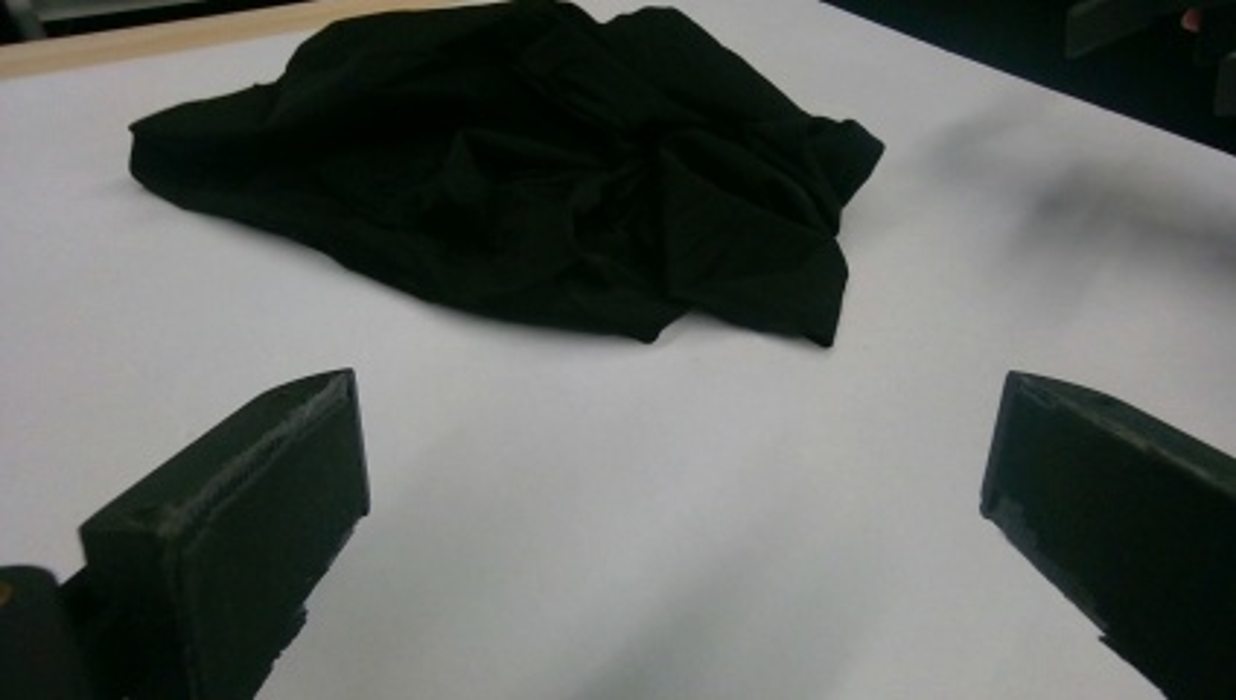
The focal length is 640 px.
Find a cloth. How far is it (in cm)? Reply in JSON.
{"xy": [526, 161], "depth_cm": 26.3}
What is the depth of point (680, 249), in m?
0.247
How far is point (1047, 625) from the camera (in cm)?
18.3
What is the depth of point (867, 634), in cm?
17.5
